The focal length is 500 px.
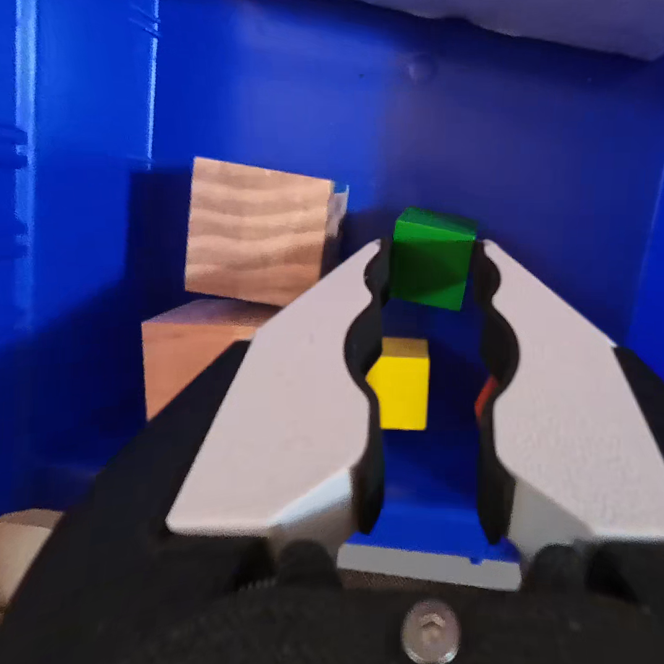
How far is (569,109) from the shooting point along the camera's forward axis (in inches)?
6.13

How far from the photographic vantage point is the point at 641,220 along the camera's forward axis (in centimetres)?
16.0

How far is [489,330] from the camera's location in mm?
101

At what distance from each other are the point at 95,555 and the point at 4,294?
102 millimetres

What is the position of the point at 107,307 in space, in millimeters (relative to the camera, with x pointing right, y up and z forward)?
(-70, 10, 184)

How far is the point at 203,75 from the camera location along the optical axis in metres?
0.18

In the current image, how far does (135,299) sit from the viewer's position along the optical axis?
7.73 inches

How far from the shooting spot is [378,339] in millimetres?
109

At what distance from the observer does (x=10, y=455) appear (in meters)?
0.16

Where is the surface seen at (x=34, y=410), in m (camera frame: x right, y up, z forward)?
(-0.080, -0.020, 0.166)

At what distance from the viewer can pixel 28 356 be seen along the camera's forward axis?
0.524 ft

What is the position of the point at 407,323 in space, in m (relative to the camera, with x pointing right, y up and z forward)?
(0.031, 0.005, 0.187)

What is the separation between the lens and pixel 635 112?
0.15 meters
